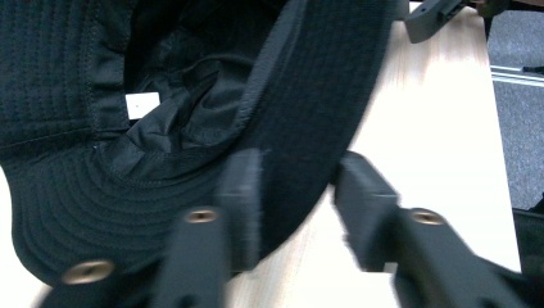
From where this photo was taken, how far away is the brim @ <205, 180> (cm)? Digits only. 19
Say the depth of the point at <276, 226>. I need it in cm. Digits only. 10
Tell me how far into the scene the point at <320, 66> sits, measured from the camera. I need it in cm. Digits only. 10
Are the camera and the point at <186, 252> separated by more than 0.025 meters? Yes.
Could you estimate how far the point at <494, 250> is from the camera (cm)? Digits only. 17
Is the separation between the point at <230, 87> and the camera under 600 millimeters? Yes.
